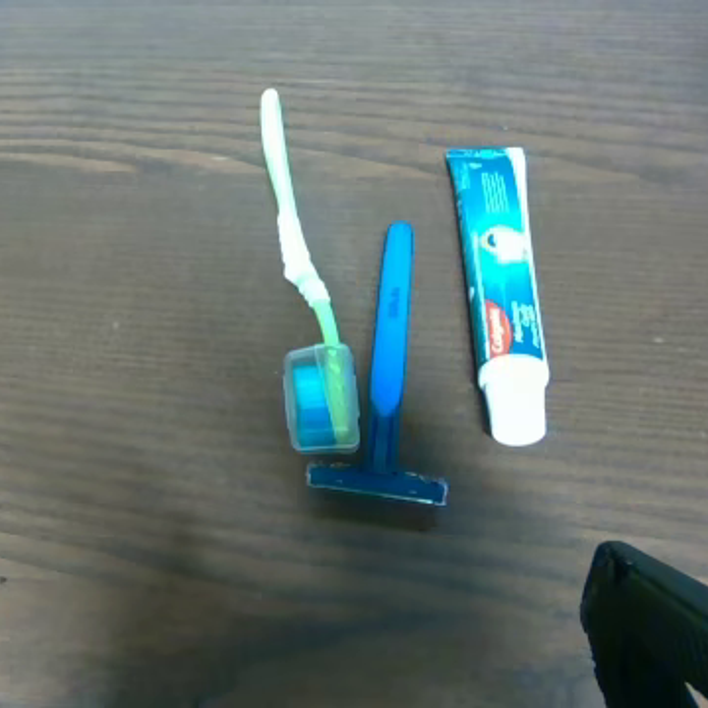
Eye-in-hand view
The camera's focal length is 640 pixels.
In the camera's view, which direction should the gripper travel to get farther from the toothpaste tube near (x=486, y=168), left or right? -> Left
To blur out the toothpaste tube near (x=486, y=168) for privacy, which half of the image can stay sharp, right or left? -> Left
